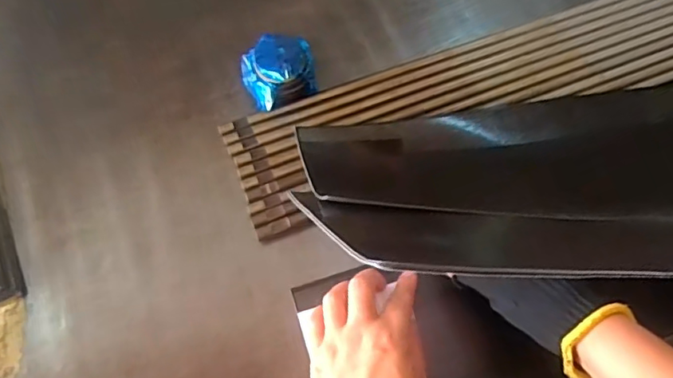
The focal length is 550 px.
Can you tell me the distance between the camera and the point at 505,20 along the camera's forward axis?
23.84 inches

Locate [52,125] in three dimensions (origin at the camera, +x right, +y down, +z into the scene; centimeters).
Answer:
(-30.2, -6.7, 58.6)

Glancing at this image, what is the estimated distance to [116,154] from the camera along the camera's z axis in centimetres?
56.4

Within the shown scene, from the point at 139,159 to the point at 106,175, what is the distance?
0.04m

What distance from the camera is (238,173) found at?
0.53m

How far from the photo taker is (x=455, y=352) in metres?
0.53

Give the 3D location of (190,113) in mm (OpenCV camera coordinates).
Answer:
(-153, -79, 580)

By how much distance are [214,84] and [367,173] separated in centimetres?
20.9

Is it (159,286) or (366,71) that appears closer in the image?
(159,286)

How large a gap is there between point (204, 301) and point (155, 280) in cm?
5.2

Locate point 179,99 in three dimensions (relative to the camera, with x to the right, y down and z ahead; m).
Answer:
(-0.167, -0.096, 0.588)

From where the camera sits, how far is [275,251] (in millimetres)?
508

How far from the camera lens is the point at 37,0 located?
26.65 inches

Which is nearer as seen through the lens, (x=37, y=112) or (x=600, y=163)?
(x=600, y=163)

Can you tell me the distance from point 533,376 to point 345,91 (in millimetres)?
325

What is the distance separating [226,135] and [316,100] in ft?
0.32

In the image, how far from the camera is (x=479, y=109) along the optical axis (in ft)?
1.77

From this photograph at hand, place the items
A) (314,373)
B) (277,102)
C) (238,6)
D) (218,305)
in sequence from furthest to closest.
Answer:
(238,6), (277,102), (218,305), (314,373)

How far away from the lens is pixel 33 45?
2.095ft

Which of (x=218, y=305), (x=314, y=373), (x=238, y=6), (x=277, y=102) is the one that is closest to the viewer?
(x=314, y=373)

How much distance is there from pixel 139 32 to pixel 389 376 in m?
0.48

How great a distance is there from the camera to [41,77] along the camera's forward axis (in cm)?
61.8

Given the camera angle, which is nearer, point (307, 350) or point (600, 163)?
point (307, 350)
